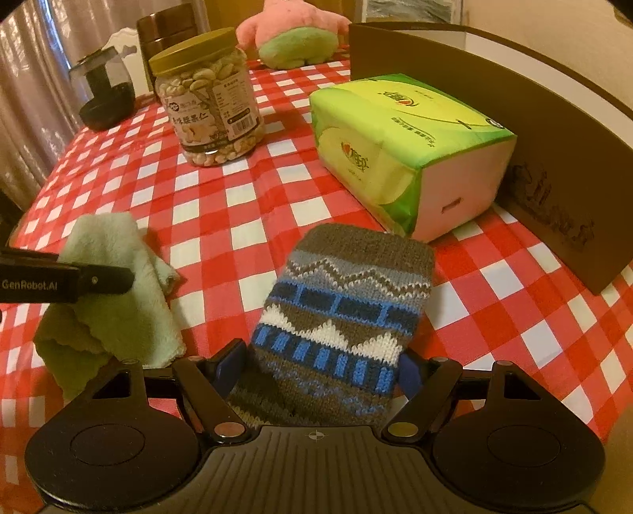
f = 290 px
(1) Tell me how far into the scene point <279, 390> sits, measured from the camera.
A: 181 mm
B: 119 mm
Solution: B
(2) From this vantage point, how far off is the soft green tissue pack at <400, 146>?
A: 146 mm
B: 372 mm
C: 233 mm
Solution: A
(3) Depth of point <496, 333> minus depth of the knitted sock at <340, 316>?
A: 32 mm
B: 51 mm
Solution: A
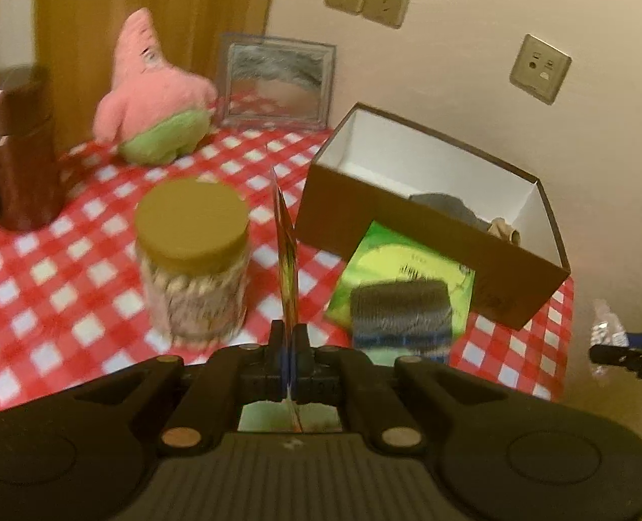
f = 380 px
(4) Tell me how far into the scene the green tissue box at <408, 267> sits, measured from the camera.
A: 368 mm
B: 623 mm
Solution: A
(5) From this vantage point, how far off is the brown canister at <19, 147>?
A: 141 mm
B: 306 mm
Solution: B
(6) Depth of the pink plush star at <150, 97> minus depth of the patterned sock at <398, 317>?
A: 131 mm
B: 60 mm
C: 28 mm
D: 13 mm
Solution: A
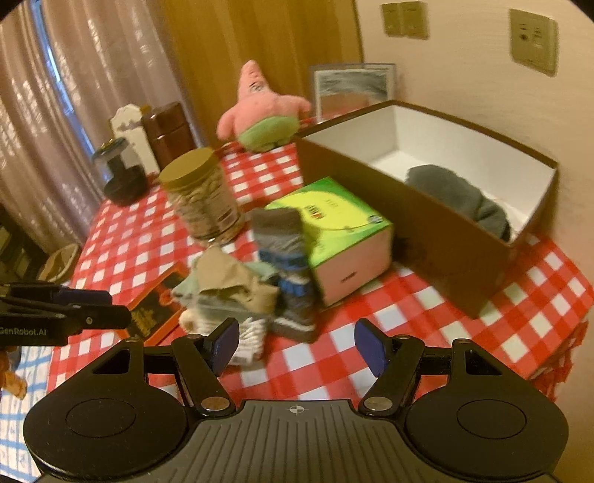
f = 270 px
(7) Tell me how far into the scene point <272, 206> sits, measured from the camera.
A: 240 mm
B: 342 mm
Solution: B
(8) From this vantage point, how far off is the green tissue box at <334, 219>?
A: 294 mm
B: 505 mm
C: 869 mm
D: 171 mm
Solution: A
(9) Depth of the pink plush star at <260, 112> minus depth of point <490, 140>?
A: 368 mm
B: 154 mm
C: 99 mm
D: 238 mm
Solution: D
